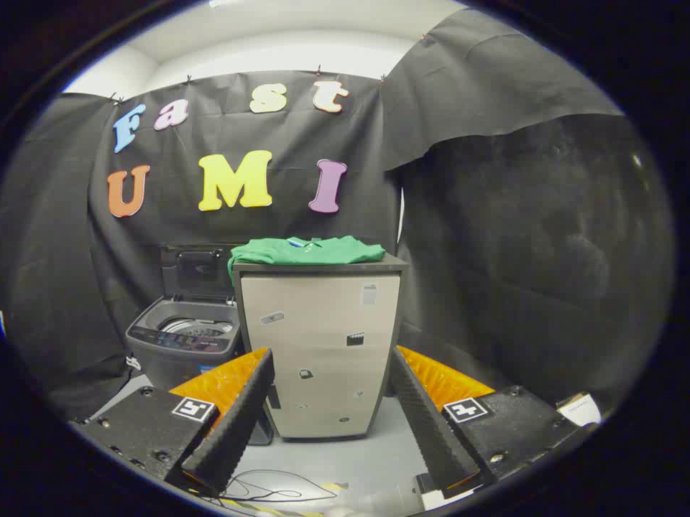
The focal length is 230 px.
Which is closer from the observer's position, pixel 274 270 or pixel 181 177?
pixel 274 270

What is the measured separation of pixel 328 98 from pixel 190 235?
104.6 cm

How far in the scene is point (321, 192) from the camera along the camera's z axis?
1062mm

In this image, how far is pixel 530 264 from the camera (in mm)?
441

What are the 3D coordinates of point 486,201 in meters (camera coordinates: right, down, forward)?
(0.417, -0.193, 0.569)

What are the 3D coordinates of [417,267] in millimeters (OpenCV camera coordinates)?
(328, 46, 1006)

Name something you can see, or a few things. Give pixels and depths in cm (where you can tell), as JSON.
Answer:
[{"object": "folded green garment", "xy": [305, 250], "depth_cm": 55.2}, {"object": "grey floor", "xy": [351, 460]}, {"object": "beige cabinet", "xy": [319, 345], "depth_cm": 51.5}, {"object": "grey top-loading washing machine", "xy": [186, 342], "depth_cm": 47.3}]

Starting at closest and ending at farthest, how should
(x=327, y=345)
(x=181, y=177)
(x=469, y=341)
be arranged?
1. (x=327, y=345)
2. (x=469, y=341)
3. (x=181, y=177)

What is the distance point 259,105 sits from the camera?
32.80 inches

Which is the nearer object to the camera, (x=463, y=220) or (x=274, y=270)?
(x=274, y=270)

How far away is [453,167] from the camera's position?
0.683 metres

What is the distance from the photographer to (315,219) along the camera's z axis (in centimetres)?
109.0

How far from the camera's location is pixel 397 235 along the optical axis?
111.7 cm

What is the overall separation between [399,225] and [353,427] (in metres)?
1.053

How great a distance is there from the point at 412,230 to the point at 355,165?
46.1 cm

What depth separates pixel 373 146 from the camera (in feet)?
3.388

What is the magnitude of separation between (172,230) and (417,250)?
3.877ft

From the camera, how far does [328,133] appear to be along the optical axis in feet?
3.205
